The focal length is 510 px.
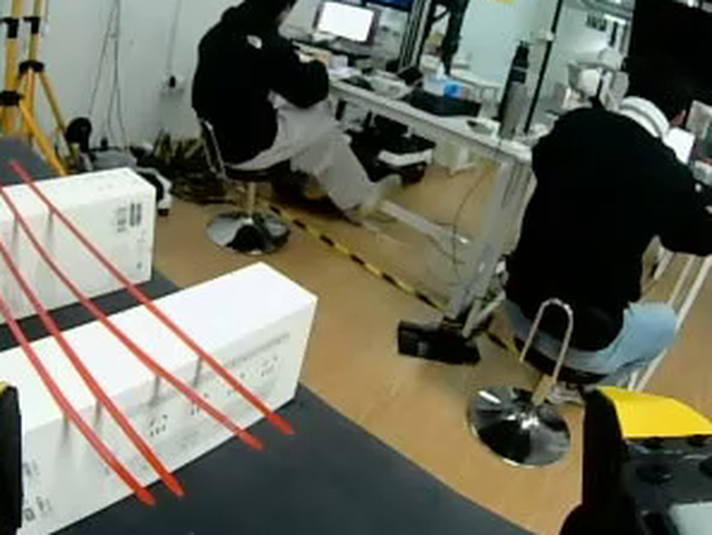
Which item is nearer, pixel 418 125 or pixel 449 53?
pixel 418 125

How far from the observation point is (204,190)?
8.215ft

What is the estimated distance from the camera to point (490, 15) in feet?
17.275

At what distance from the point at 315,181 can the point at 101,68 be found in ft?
4.413

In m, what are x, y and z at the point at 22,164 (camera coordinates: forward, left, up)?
(0.671, 0.532, 0.147)

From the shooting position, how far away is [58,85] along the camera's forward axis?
215.9 cm

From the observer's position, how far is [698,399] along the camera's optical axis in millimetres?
1870

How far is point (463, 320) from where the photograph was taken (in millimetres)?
2037

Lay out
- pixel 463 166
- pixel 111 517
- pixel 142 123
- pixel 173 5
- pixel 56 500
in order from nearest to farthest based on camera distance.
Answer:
pixel 56 500 < pixel 111 517 < pixel 173 5 < pixel 142 123 < pixel 463 166

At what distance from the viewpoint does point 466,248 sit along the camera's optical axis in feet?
7.790

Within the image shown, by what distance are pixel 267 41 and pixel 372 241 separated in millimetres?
1163

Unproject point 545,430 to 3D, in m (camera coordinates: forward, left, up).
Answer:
(1.552, -0.632, -0.561)

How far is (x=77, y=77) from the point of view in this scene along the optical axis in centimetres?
223.5

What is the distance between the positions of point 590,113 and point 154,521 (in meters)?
1.262

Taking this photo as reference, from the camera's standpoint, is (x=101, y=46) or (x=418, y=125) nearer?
(x=418, y=125)

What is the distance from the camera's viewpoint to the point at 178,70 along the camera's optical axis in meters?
2.774

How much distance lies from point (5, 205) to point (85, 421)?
0.812 ft

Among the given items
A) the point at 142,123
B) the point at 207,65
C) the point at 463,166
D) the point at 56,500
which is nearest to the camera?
the point at 56,500

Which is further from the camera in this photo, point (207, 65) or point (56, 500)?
point (207, 65)

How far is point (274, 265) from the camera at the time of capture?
6.901 feet

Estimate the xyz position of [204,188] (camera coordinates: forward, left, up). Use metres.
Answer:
(2.522, 0.783, 0.401)

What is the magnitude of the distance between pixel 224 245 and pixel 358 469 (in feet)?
6.150

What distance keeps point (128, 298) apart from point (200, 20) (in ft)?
9.221
